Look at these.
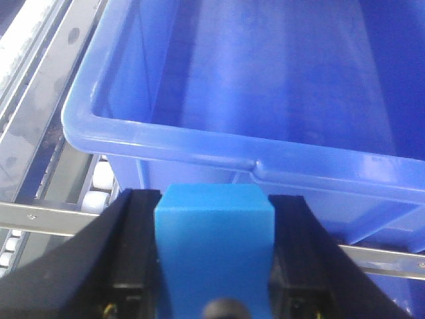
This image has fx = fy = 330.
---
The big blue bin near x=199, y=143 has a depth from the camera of nineteen centimetres.
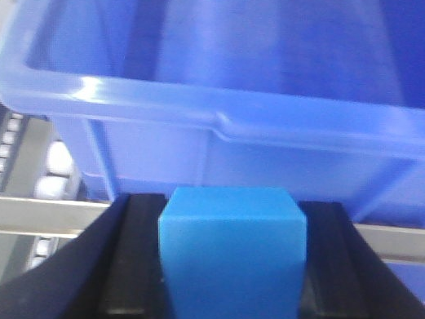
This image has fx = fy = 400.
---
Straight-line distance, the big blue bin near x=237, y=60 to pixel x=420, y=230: twenty-four centimetres.
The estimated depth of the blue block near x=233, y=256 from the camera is nine centimetres.
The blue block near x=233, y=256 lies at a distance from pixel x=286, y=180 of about eighteen centimetres.
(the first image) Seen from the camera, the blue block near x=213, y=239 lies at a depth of nine centimetres.
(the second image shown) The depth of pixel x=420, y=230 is thirty-six centimetres.
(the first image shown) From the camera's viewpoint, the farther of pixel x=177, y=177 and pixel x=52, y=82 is pixel x=52, y=82.
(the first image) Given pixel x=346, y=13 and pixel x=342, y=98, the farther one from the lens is pixel x=346, y=13.
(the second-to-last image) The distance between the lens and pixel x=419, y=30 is thirty-nine centimetres.
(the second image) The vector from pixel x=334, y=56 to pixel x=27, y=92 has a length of thirty-five centimetres.
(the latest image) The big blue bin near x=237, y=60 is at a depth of forty-three centimetres.
